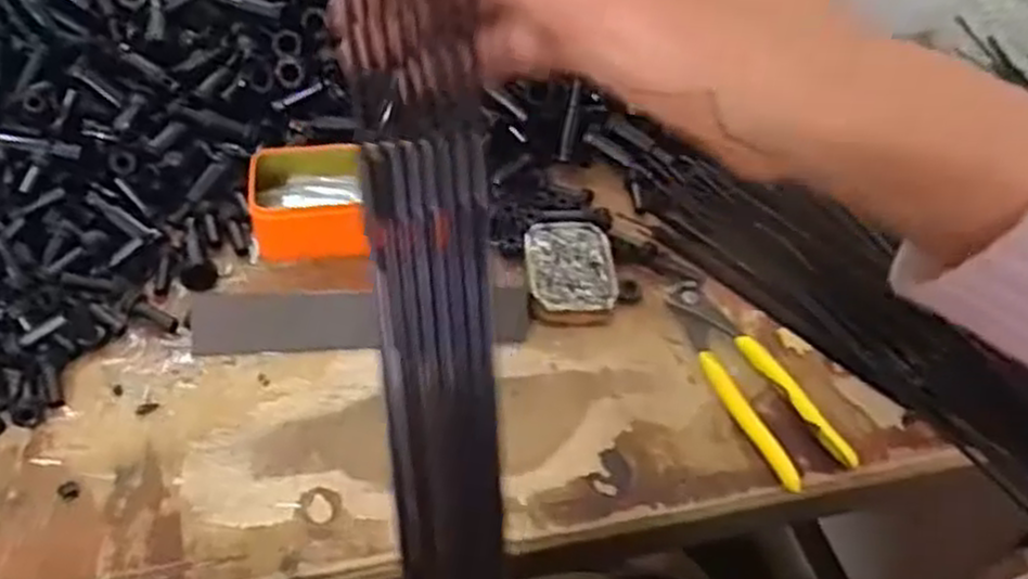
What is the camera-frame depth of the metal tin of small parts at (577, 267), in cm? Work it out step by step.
Edge pixels: (571, 221), (571, 325)
Actual span across the view ≈ 7.5 cm
Apparent span = 325 - 221 = 104 px
Focal length ≈ 840 px
Distance from the camera = focal length · actual span / apparent span = 840 · 7.5 / 104 = 60.6 cm
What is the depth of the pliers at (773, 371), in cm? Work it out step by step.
Edge pixels: (688, 280), (847, 468)
Actual span across the view ≈ 16.3 cm
Apparent span = √((847 - 688)² + (468 - 280)²) = 246 px
Distance from the camera = focal length · actual span / apparent span = 840 · 16.3 / 246 = 55.7 cm
